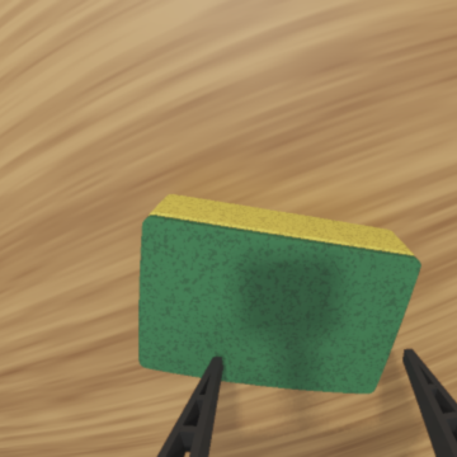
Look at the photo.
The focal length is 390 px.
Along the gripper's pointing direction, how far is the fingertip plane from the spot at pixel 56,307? In the pointing direction, the distance still to close between the jaws and the spot at pixel 56,307 is 4.1 centimeters.
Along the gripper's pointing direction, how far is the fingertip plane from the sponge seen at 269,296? In the pointing direction, the distance still to close between the jaws and the sponge seen at 269,296 is 0.8 centimeters.
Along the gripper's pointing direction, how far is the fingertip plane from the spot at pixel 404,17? In the pointing direction, the distance still to close between the jaws and the spot at pixel 404,17 is 5.3 centimeters.
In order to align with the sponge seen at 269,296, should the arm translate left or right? With respect to the fingers, the sponge seen at 269,296 is located on the left.
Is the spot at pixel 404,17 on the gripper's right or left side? With respect to the fingers, the spot at pixel 404,17 is located on the right.
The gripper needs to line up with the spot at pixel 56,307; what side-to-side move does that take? The lateral offset of the spot at pixel 56,307 from the gripper fingertips is 14.6 centimeters left.
